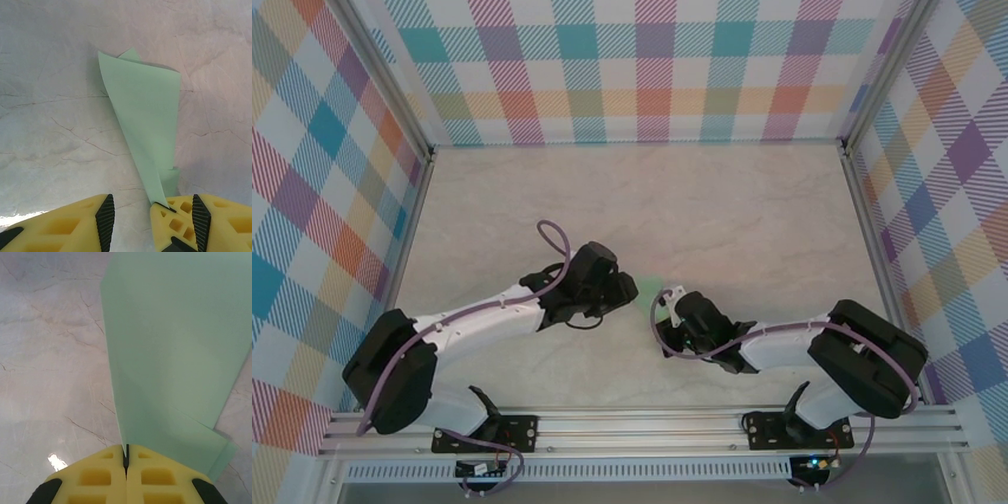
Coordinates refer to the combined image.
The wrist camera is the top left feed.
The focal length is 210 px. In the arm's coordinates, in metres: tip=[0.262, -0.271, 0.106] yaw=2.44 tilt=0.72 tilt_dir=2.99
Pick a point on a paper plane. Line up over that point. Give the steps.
Paper plane: pixel (144, 120)
Spot straight below the gripper: (85, 161)
Gap right in the picture ≈ 0.056 m
Gap up in the picture ≈ 0.029 m
Picture right, in the arm's axes = (cos(yaw), sin(yaw)) = (cos(2.44), sin(2.44)) = (-0.764, 0.645)
Picture up, in the arm's axes = (-sin(yaw), cos(yaw)) = (-0.645, -0.764)
Move = gap right × picture right + gap up × picture up = 0.056 × (-0.764, 0.645) + 0.029 × (-0.645, -0.764) = (-0.061, 0.014) m
New position = tip + move = (0.262, -0.271) + (-0.061, 0.014) = (0.201, -0.257) m
Distance to move = √((-0.061)² + 0.014²) = 0.063 m
Already lined up (within 0.02 m)? 0.063 ≥ 0.02, so no
